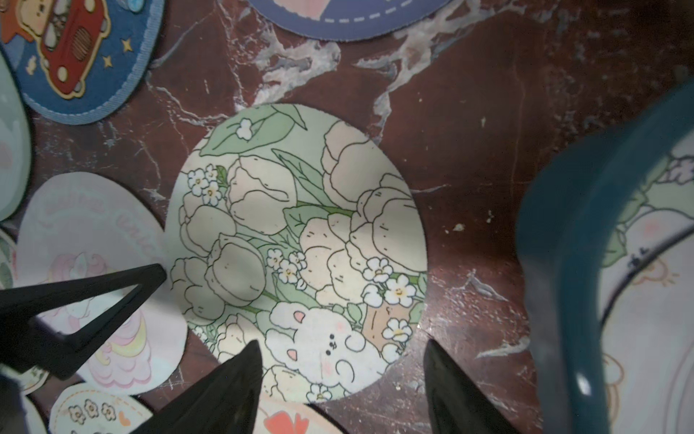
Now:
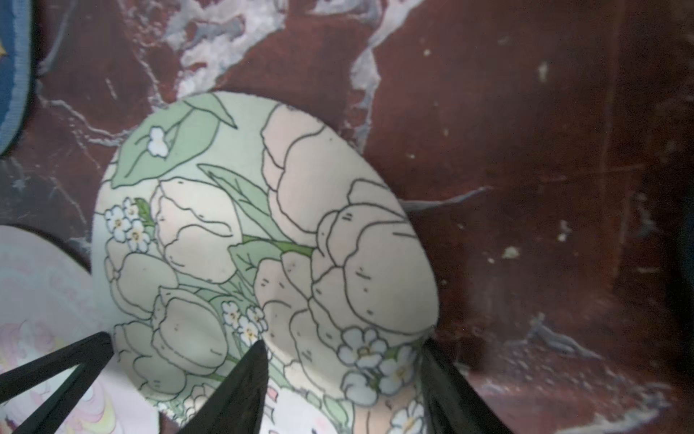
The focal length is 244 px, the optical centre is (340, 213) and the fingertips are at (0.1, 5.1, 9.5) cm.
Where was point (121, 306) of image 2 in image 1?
[186, 244]
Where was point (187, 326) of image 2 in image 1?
[235, 266]
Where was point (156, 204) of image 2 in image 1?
[232, 171]
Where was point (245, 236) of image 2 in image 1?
[300, 202]
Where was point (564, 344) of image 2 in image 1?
[486, 291]
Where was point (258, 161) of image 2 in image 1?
[319, 153]
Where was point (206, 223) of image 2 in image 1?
[269, 190]
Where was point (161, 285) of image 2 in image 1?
[221, 232]
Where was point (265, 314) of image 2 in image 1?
[306, 256]
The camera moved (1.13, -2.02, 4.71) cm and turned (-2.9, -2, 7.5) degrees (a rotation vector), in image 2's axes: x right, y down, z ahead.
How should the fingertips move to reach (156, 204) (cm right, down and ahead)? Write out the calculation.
Same point in image 1: (232, 171)
Lens distortion: small
Without the rotation = (232, 171) rotated by (2.9, 2, -7.5) degrees = (236, 173)
Shift in x = 236 - 156 = 80 px
Pixels from centre = 236 - 340 = -104 px
Depth = (focal length × move right - pixels from centre × move ahead) / shift = (244 × 1.13 - (-104) × 4.71) / 80 = (275.72 - (-489.84)) / 80 = 765.56 / 80 = 9.6 cm
Right of the camera = (x - centre x) × depth / focal length = (156 - 340) × 9.6 / 244 = -7.2 cm
Down from the camera = (y - centre y) × depth / focal length = (204 - 213) × 9.6 / 244 = -0.4 cm
From the fingertips = (right, down, depth) - fingertips = (-7.2, -0.4, 9.6) - (0.1, 5.1, 9.5) = (-7.3, -5.5, 0.1) cm
Would closing now pinch that exact spot? no
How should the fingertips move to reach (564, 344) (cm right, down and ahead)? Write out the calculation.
Same point in image 1: (486, 291)
Lens distortion: small
Without the rotation = (486, 291) rotated by (2.9, 2, -7.5) degrees = (504, 259)
Shift in y = 259 - 344 = -85 px
Pixels from centre = 259 - 213 = 46 px
Depth = (focal length × move down - pixels from centre × move ahead) / shift = (244 × (-2.02) - 46 × 4.71) / (-85) = (-492.88 - 216.66) / (-85) = -709.54 / (-85) = 8.3 cm
Right of the camera ≈ 7.7 cm
Down from the camera ≈ 4.2 cm
From the fingertips = (right, down, depth) - fingertips = (7.7, 4.2, 8.3) - (0.1, 5.1, 9.5) = (7.6, -0.9, -1.2) cm
Would closing now pinch that exact spot? no
